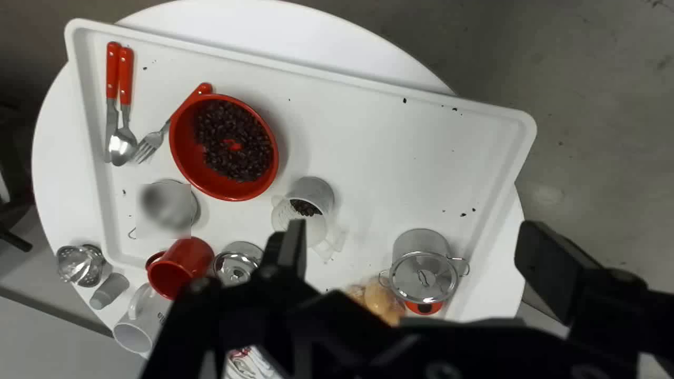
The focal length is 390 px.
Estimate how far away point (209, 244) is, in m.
0.705
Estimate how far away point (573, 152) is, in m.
1.244
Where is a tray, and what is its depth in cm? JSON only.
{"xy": [357, 131], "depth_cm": 56.0}
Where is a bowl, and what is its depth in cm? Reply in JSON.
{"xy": [211, 183], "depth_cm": 60.4}
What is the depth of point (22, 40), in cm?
149.8
